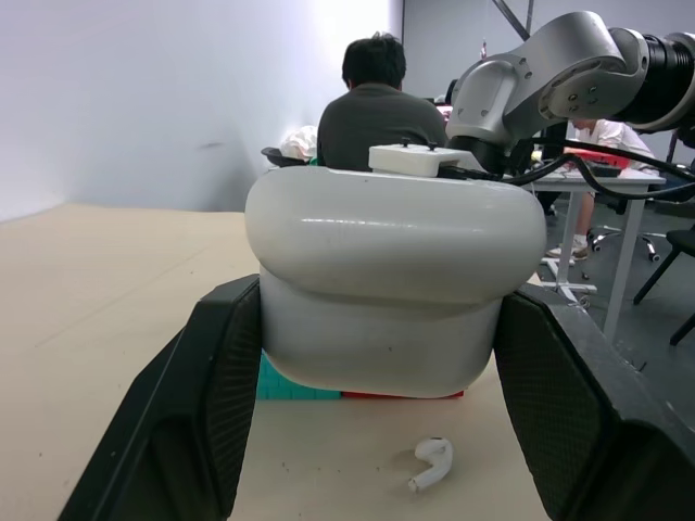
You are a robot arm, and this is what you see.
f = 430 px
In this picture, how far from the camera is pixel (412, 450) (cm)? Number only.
22.3
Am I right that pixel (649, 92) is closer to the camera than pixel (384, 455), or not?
no
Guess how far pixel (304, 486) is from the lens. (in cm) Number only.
20.0
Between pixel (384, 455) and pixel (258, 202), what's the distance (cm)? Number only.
18.4
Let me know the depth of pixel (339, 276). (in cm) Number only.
7.5
